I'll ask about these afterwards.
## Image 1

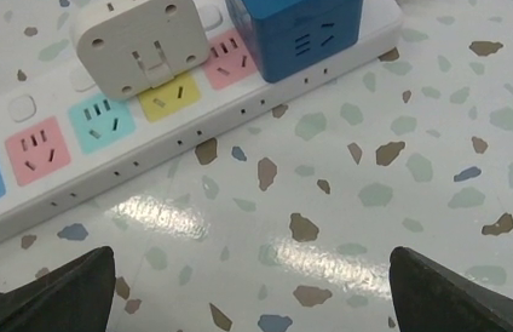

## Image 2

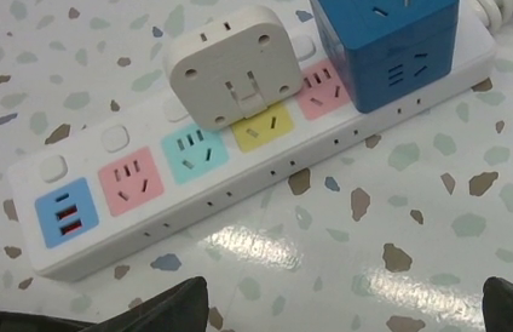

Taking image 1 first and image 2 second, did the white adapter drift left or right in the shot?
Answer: Right
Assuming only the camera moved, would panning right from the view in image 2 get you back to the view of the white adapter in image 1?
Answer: Yes
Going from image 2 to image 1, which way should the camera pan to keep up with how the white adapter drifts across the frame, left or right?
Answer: Left
